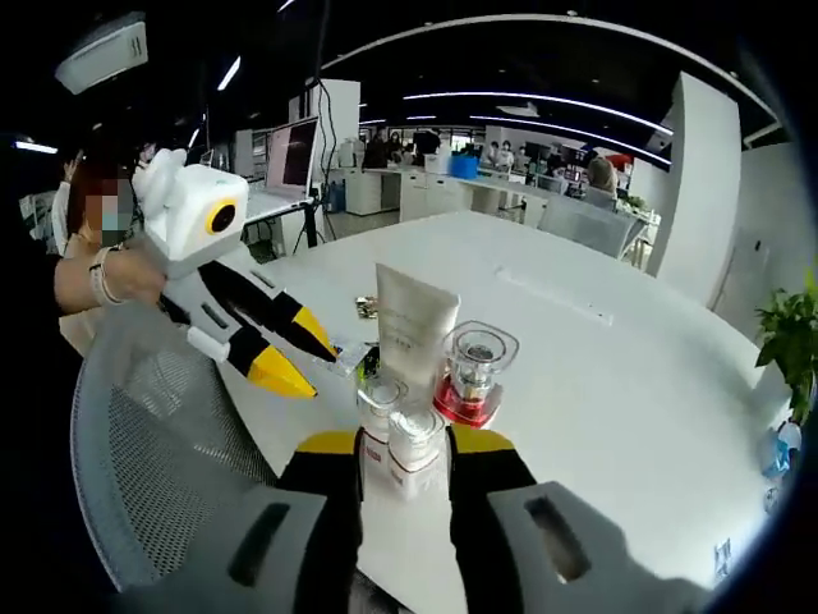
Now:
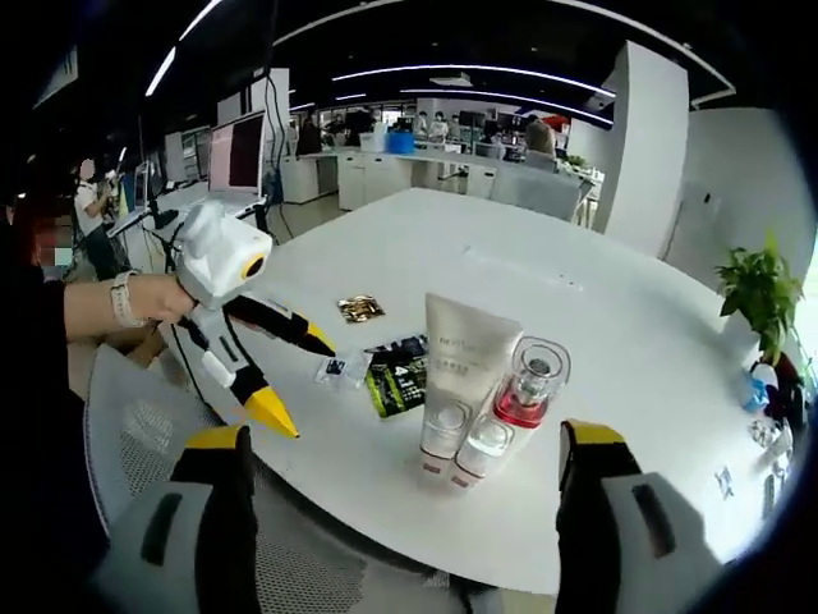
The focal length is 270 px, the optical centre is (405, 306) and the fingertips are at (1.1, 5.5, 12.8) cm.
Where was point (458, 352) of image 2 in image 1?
[400, 326]
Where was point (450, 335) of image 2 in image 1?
[395, 308]
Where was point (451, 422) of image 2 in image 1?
[384, 398]
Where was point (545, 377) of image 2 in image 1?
[485, 365]
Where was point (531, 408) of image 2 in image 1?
[472, 403]
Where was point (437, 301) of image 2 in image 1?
[387, 272]
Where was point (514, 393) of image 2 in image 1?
[452, 383]
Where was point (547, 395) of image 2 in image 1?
[492, 388]
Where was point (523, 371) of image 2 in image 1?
[459, 356]
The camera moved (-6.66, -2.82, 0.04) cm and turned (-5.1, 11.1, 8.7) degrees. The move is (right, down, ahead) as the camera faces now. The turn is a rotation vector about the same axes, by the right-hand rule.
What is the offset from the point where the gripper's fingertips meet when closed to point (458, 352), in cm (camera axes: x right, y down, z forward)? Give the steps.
Match in image 1: (400, 326)
Lens distortion: small
Corrected for the turn = (400, 326) rotated by (5.1, -11.1, -8.7) degrees = (348, 307)
Shift in x = 348 - 458 = -110 px
Pixels from centre = 348 - 405 = -57 px
Depth = (focal length * move right - pixels from centre * move ahead) / shift = (270 * (-6.66) - (-57) * 0.04) / (-110) = (-1798.2 - (-2.28)) / (-110) = -1795.92 / (-110) = 16.3 cm
Right of the camera = (x - centre x) * depth / focal length = (458 - 405) * 16.3 / 270 = 3.2 cm
Down from the camera = (y - centre y) * depth / focal length = (352 - 306) * 16.3 / 270 = 2.8 cm
Offset = (right, down, depth) - fingertips = (3.2, 2.8, 16.3) - (1.1, 5.5, 12.8) = (2.1, -2.7, 3.5) cm
Is that point where the fingertips would close? no
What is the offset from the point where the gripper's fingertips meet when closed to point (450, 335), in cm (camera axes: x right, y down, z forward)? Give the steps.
Match in image 1: (395, 308)
Lens distortion: small
Corrected for the turn = (395, 308) rotated by (5.1, -11.1, -8.7) degrees = (340, 289)
Shift in x = 340 - 450 = -110 px
Pixels from centre = 340 - 405 = -65 px
Depth = (focal length * move right - pixels from centre * move ahead) / shift = (270 * (-6.66) - (-65) * 0.04) / (-110) = (-1798.2 - (-2.6)) / (-110) = -1795.6 / (-110) = 16.3 cm
Right of the camera = (x - centre x) * depth / focal length = (450 - 405) * 16.3 / 270 = 2.7 cm
Down from the camera = (y - centre y) * depth / focal length = (335 - 306) * 16.3 / 270 = 1.8 cm
Offset = (right, down, depth) - fingertips = (2.7, 1.8, 16.3) - (1.1, 5.5, 12.8) = (1.6, -3.7, 3.5) cm
Is that point where the fingertips would close? no
